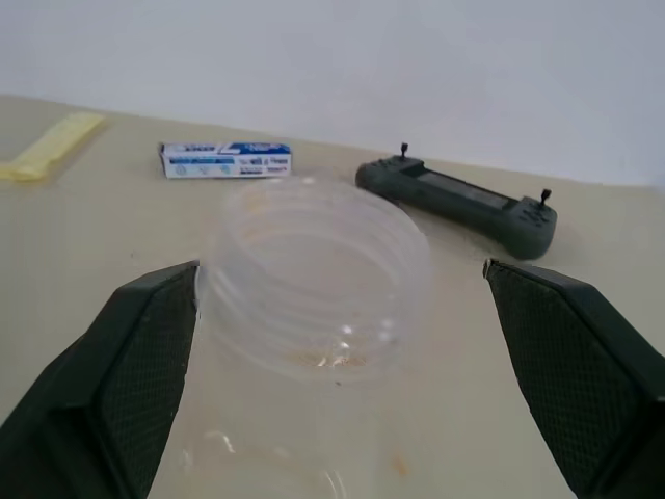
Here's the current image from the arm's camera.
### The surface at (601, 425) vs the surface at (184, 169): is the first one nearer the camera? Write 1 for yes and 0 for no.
1

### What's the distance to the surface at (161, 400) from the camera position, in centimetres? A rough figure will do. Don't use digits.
Seven centimetres.

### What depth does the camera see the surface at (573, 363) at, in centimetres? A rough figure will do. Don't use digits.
Seven centimetres.

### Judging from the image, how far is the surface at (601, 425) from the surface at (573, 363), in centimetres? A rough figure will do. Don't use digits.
One centimetre.

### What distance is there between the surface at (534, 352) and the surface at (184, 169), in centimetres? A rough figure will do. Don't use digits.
Forty-eight centimetres.

